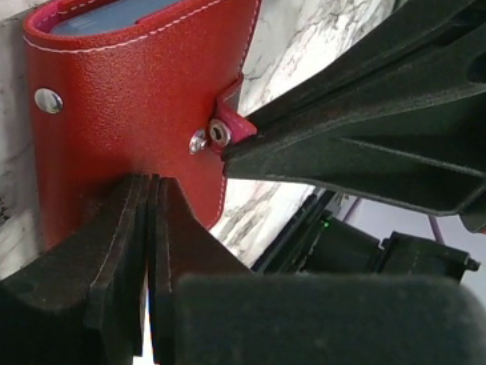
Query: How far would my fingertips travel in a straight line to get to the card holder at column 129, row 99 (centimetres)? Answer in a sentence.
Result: From the fingertips, the distance to the card holder at column 129, row 99 comes to 3.5 centimetres.
